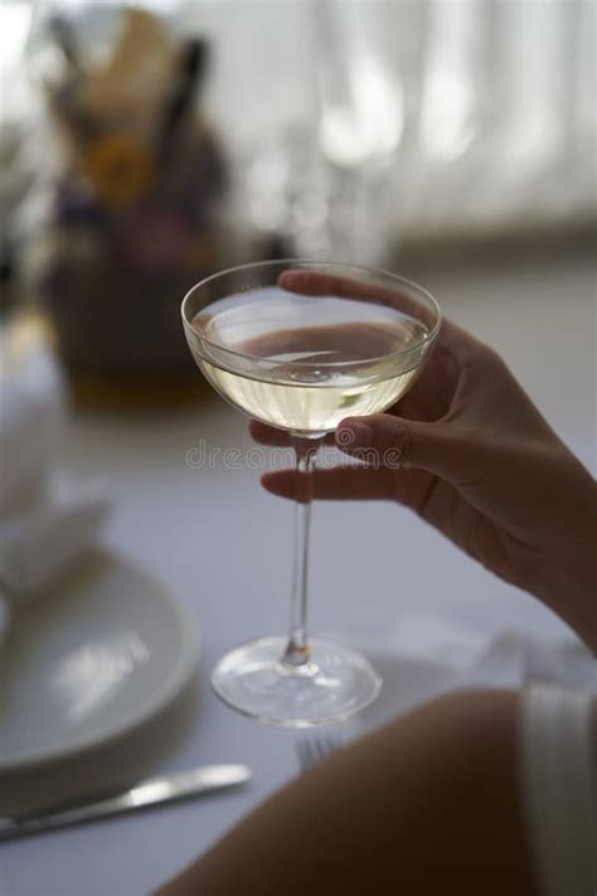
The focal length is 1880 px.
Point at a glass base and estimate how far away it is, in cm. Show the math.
Position in the image: (295, 683)
Edges: (212, 679), (380, 687)
Apparent span = √((380 - 212)² + (687 - 679)²) = 168 px
True span ≈ 6.6 cm
Depth = focal length · true span / apparent span = 1880 · 6.6 / 168 = 73.9 cm
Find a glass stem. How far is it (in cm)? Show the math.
Position in the image: (300, 552)
Edges: (295, 666), (305, 439)
Apparent span = √((305 - 295)² + (666 - 439)²) = 227 px
True span ≈ 8.6 cm
Depth = focal length · true span / apparent span = 1880 · 8.6 / 227 = 71.2 cm
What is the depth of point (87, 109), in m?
1.08
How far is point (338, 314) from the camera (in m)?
0.71
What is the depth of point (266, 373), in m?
0.64
